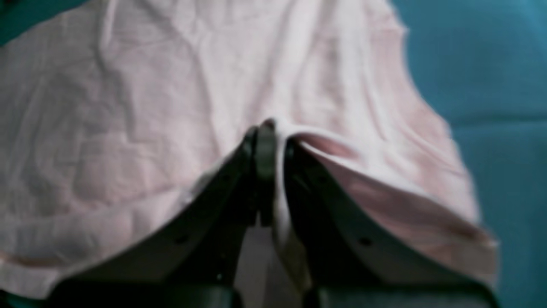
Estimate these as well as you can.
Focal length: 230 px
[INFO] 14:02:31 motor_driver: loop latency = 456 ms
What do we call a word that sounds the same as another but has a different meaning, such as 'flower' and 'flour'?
Such a word is called a homophone.
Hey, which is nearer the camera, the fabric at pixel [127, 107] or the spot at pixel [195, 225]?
The spot at pixel [195, 225], by the look of it.
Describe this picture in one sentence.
A close-up shows black gripper fingers at a fold of pale pinkish cloth, with a teal surface behind it.
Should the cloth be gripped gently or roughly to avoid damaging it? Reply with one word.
Gently
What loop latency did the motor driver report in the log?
The motor driver reported a loop latency of 456 ms.
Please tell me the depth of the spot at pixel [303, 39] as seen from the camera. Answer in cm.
Its depth is about 25.3 cm.
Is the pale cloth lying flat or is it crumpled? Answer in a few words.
Crumpled, with raised folds
